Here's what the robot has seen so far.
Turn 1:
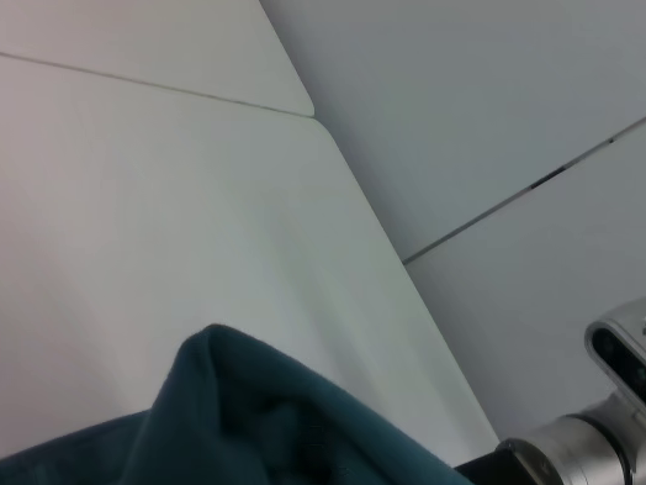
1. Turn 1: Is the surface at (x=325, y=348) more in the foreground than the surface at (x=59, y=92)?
no
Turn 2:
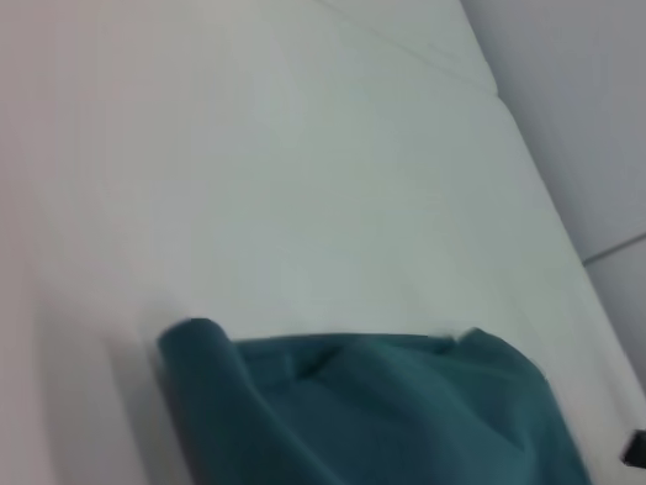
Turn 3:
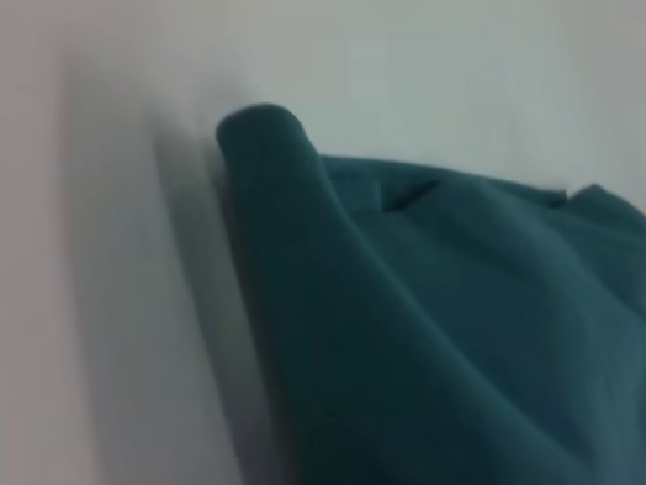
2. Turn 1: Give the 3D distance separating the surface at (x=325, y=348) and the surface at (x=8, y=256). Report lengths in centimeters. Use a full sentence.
Between the surface at (x=325, y=348) and the surface at (x=8, y=256), the distance is 28.4cm.
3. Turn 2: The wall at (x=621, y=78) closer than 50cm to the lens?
no
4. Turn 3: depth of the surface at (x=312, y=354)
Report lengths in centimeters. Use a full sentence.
The distance from the camera to the surface at (x=312, y=354) is 18.2cm.
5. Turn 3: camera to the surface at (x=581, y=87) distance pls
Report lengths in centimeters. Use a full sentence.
Relative to the camera, the surface at (x=581, y=87) sits at a depth of 46.5cm.
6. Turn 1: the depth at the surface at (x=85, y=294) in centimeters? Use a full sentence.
The estimated depth of the surface at (x=85, y=294) from the camera is 44.2cm.
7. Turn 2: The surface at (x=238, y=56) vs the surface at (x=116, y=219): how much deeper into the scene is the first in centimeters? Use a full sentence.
The range offset of the surface at (x=238, y=56) beyond the surface at (x=116, y=219) is 13.0cm.
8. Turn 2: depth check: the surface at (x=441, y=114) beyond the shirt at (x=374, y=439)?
yes
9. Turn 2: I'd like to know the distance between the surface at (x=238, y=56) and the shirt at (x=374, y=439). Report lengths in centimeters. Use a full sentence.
The 3D distance between the surface at (x=238, y=56) and the shirt at (x=374, y=439) comes to 22.3cm.
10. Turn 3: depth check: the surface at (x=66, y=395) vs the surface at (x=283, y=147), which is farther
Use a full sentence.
Between the surface at (x=283, y=147) and the surface at (x=66, y=395), the one that lies farther from the camera is the surface at (x=283, y=147).
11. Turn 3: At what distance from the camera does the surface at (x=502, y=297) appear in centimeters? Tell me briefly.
The surface at (x=502, y=297) is at a depth of 23.2cm.
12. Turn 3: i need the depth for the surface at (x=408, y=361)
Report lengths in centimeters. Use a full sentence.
The distance from the camera to the surface at (x=408, y=361) is 17.2cm.
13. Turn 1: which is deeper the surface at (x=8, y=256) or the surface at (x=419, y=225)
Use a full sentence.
Ranking the surface at (x=8, y=256) and the surface at (x=419, y=225) by depth, the farther comes out as the surface at (x=419, y=225).
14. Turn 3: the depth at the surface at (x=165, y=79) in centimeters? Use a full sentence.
The distance from the camera to the surface at (x=165, y=79) is 20.5cm.
